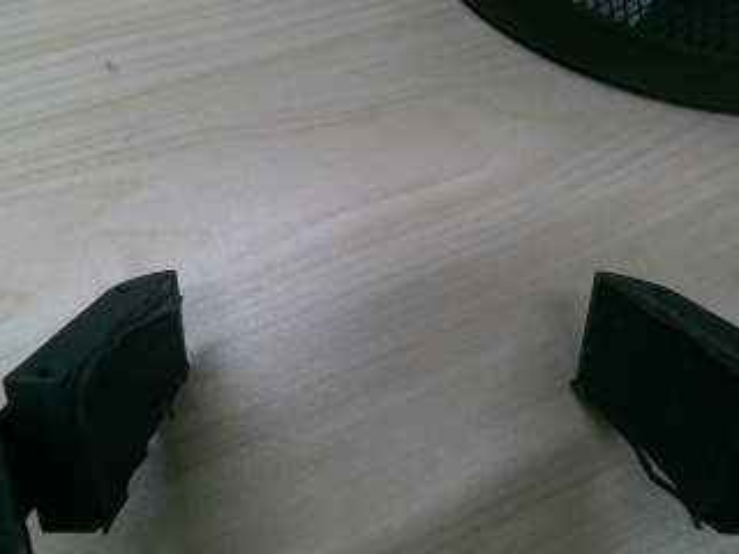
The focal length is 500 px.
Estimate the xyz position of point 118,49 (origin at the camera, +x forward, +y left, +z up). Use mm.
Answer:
(145, 75, 68)

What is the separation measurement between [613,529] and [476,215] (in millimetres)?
71

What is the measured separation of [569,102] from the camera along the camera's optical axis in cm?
14.3

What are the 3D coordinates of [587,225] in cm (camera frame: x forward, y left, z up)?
(12.4, -5.3, 1.3)

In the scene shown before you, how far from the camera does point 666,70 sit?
136mm

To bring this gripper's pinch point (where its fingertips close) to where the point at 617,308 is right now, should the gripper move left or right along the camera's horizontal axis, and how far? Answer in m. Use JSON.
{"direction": "right", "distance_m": 0.037}

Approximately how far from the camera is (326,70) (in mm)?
144

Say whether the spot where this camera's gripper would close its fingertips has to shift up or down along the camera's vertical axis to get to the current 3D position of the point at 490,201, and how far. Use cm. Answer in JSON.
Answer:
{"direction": "up", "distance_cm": 2.6}

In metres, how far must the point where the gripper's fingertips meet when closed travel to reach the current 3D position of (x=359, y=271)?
0.01

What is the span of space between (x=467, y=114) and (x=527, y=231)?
39 mm

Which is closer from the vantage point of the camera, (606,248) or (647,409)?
(647,409)

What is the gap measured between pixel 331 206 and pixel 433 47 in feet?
0.21

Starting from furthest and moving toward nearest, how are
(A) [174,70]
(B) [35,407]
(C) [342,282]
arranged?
(A) [174,70] > (C) [342,282] > (B) [35,407]

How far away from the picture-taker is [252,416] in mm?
99

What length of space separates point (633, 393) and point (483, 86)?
0.10 m

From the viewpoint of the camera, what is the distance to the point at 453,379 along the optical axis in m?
0.10

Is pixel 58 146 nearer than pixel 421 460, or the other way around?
pixel 421 460

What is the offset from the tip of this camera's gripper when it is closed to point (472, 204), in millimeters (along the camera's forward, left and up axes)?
(11, -22, 25)

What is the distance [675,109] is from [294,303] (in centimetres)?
11.9

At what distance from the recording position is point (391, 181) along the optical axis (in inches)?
5.00

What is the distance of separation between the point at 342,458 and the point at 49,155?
10.7 centimetres

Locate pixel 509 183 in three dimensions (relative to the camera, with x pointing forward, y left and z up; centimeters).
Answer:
(12.9, -3.5, 2.4)

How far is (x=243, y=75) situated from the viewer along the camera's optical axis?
0.14 metres

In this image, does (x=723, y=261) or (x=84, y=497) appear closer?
(x=84, y=497)

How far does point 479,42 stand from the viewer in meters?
0.15

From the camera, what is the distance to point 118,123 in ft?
0.43

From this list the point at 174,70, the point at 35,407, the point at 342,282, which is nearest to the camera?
the point at 35,407
